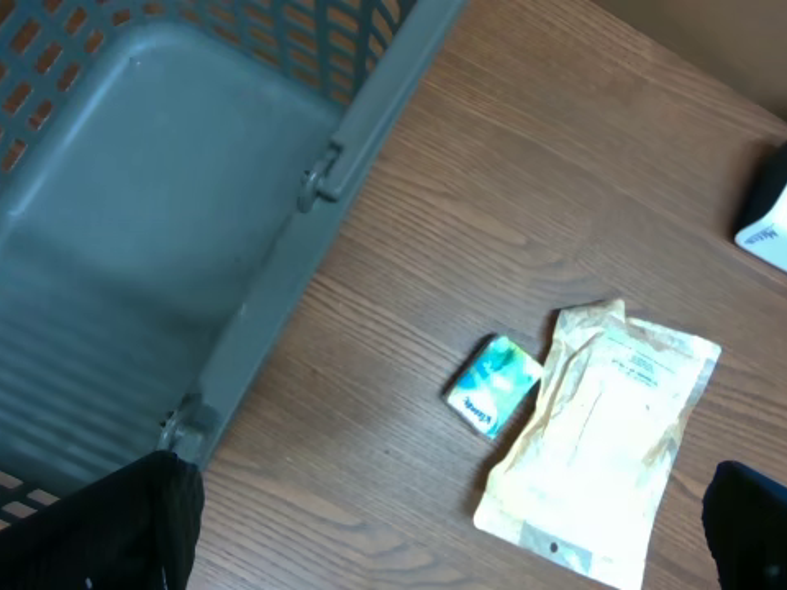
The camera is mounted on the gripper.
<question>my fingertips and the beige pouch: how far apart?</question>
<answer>~14.8 inches</answer>
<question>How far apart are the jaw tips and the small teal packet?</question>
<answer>~13.7 inches</answer>
